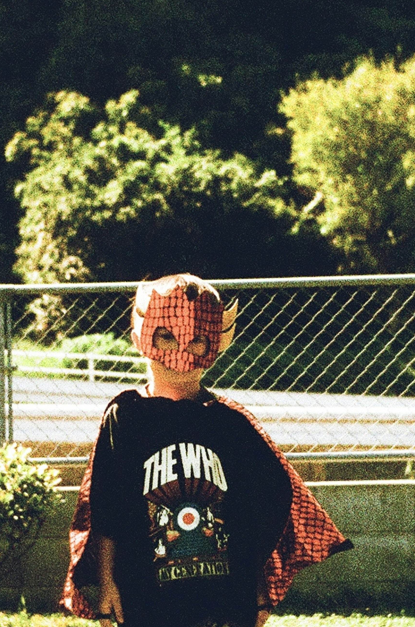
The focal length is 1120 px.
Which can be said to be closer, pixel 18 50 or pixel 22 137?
pixel 22 137

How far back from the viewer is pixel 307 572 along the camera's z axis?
17.9ft

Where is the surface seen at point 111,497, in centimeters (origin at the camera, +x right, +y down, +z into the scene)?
(-25, 47, 286)

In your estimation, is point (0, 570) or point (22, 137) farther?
point (22, 137)

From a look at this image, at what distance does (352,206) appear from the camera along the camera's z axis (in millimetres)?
21857

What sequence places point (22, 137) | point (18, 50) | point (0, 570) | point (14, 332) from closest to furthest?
point (0, 570) → point (14, 332) → point (22, 137) → point (18, 50)

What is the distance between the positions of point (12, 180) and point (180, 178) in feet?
26.3

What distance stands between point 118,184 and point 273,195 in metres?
3.42

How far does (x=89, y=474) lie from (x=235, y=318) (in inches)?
23.6

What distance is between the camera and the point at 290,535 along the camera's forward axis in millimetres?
3073

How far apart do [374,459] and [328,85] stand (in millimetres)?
19090

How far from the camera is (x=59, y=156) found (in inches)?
972

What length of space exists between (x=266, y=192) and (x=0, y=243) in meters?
7.60

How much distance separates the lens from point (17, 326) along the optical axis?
890 inches

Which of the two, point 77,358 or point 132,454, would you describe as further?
point 77,358

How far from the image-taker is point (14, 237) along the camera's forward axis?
2835 centimetres

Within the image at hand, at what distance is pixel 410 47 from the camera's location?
29.4 meters

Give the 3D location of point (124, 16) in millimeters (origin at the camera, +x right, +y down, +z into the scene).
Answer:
(-2125, -7585, 28698)

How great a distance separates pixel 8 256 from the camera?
27.5 meters

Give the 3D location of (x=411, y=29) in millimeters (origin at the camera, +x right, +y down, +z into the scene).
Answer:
(5393, -7507, 29733)

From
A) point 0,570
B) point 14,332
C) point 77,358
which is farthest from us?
point 14,332

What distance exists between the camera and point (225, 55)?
28.8 m

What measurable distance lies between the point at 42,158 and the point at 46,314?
5565 mm
